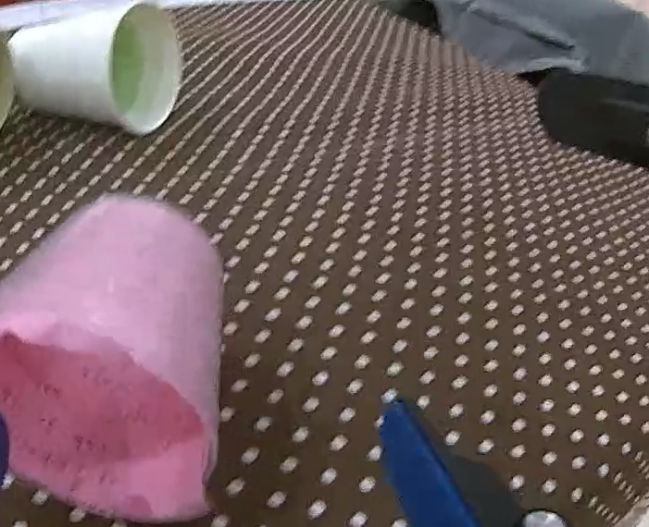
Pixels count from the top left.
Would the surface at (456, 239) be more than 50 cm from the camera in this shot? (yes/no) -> no
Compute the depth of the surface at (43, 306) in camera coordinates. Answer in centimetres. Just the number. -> 10.4
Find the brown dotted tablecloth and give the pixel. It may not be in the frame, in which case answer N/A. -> (372, 233)
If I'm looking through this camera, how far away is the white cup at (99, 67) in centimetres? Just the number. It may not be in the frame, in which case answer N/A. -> 25.8
